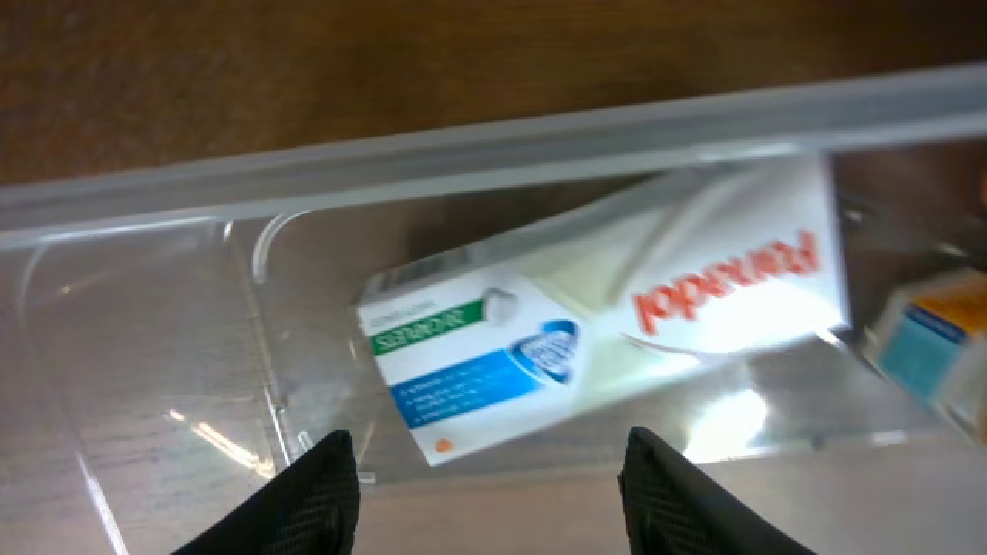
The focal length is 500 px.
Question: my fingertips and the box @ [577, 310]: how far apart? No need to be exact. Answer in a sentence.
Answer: The box @ [577, 310] is 2 inches away.

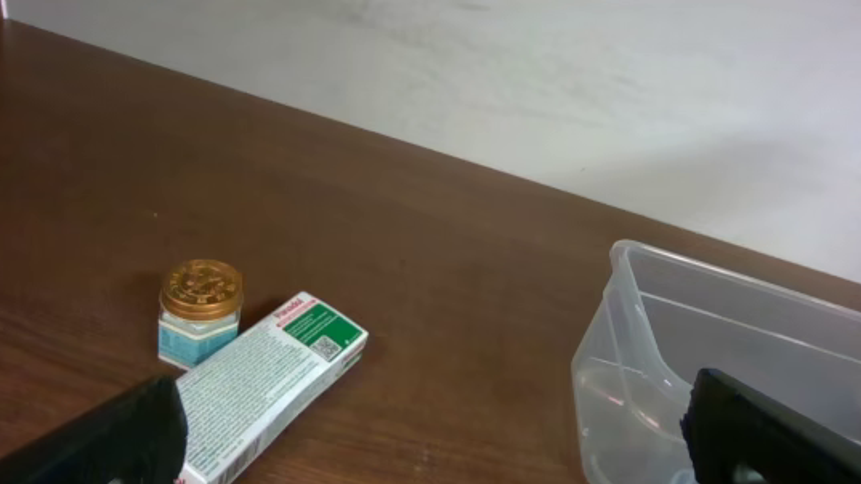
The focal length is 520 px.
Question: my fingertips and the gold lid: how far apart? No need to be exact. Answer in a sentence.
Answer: The gold lid is 8 inches away.

